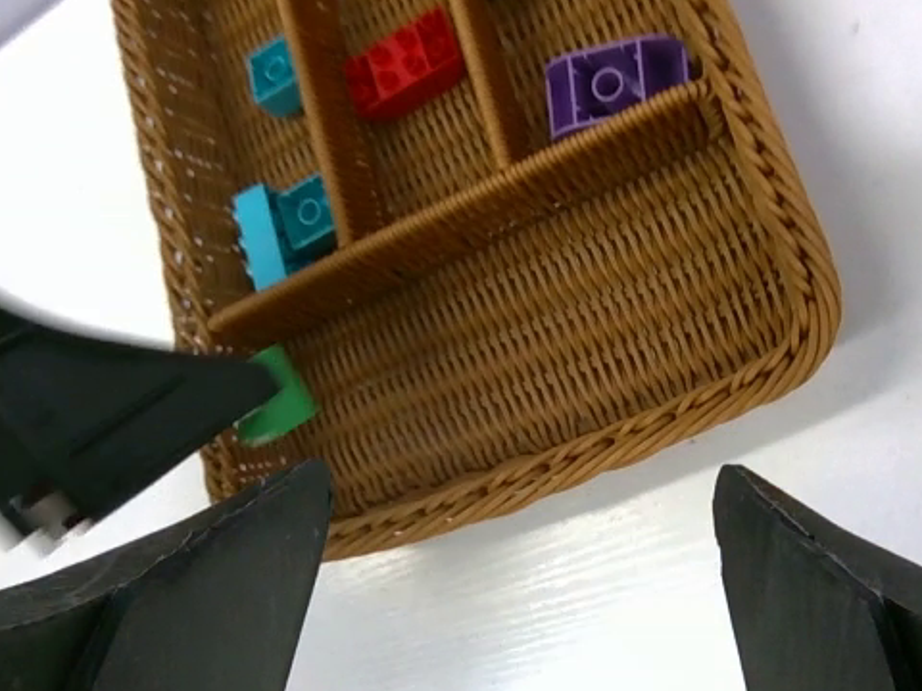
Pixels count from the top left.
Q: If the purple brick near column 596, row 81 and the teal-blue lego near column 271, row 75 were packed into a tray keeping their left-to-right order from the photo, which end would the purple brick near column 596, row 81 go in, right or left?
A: Right.
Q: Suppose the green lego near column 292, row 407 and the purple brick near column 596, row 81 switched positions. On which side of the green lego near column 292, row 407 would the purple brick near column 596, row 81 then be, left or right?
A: Left.
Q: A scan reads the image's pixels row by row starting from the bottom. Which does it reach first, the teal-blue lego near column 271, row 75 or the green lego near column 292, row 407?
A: The green lego.
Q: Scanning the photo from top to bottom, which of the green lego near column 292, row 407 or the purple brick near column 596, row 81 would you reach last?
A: The green lego.
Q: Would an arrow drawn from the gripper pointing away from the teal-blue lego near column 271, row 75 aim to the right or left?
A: Right.
